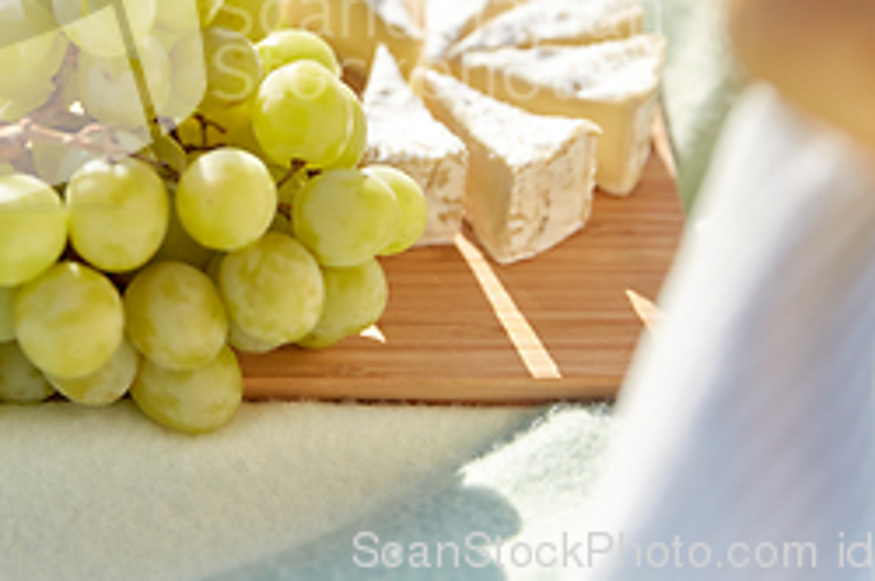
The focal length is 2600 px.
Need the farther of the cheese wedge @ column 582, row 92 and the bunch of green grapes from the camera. the cheese wedge
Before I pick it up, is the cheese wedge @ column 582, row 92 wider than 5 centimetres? no
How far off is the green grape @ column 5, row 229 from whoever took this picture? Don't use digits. fifty-three centimetres
